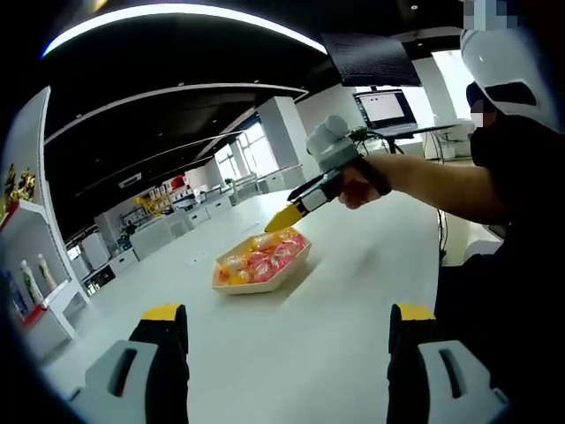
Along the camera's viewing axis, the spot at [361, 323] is 16.7 centimetres out.
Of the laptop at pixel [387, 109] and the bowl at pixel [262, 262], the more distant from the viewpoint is the laptop.
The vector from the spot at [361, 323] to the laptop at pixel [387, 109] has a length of 101.2 centimetres.
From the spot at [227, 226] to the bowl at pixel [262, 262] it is 54.5 centimetres.
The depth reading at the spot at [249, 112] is 448.2 centimetres.
